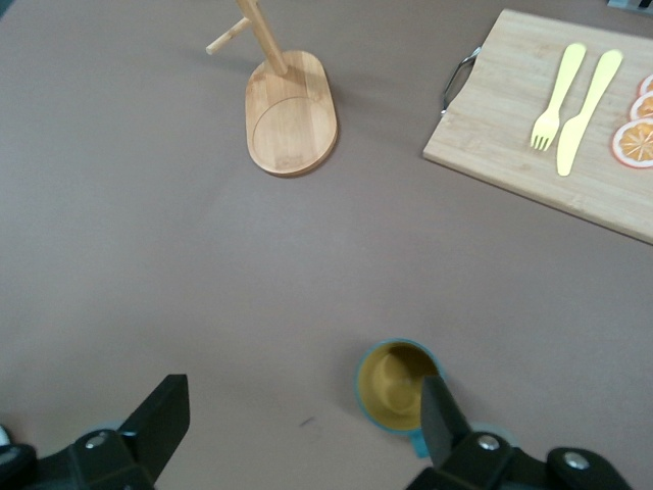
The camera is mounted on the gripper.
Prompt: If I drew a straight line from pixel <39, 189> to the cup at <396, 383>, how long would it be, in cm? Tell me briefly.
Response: ~68.9 cm

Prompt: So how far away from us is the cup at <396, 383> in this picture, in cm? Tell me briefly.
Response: Maybe 43.0 cm.

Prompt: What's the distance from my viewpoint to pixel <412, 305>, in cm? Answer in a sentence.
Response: It's about 46.9 cm away.

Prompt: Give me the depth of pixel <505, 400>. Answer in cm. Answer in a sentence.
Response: Pixel <505, 400> sits about 41.5 cm away.

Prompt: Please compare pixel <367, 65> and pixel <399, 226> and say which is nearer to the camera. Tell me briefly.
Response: Closer: pixel <399, 226>

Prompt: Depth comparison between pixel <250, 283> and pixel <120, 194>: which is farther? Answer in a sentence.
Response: Pixel <120, 194> sits farther back.

